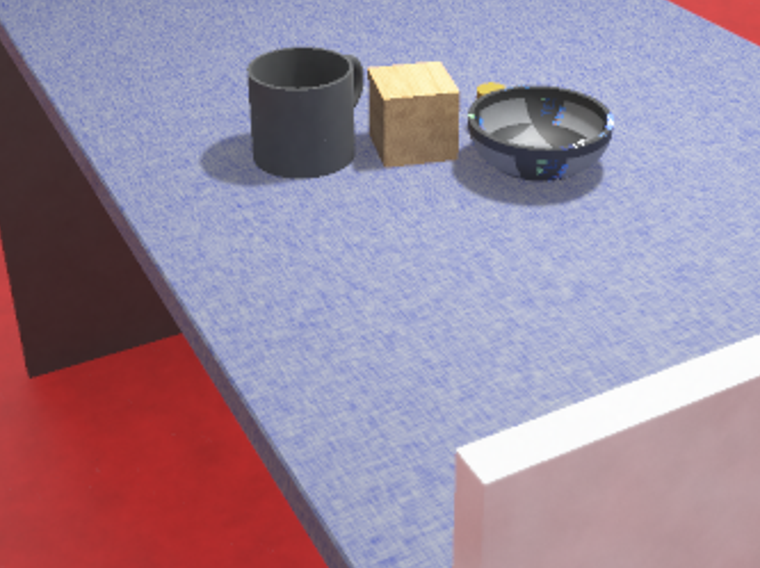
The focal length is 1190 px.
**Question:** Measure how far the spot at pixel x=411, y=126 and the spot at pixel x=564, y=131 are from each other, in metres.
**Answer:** 0.137 m

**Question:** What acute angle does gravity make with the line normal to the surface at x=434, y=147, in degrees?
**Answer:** 90°

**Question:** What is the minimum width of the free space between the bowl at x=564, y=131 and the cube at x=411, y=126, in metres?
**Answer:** 0.007 m

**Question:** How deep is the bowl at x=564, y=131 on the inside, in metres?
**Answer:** 0.041 m

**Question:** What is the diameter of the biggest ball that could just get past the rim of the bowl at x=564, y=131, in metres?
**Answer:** 0.109 m

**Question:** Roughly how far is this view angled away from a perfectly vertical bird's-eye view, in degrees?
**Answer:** 56°

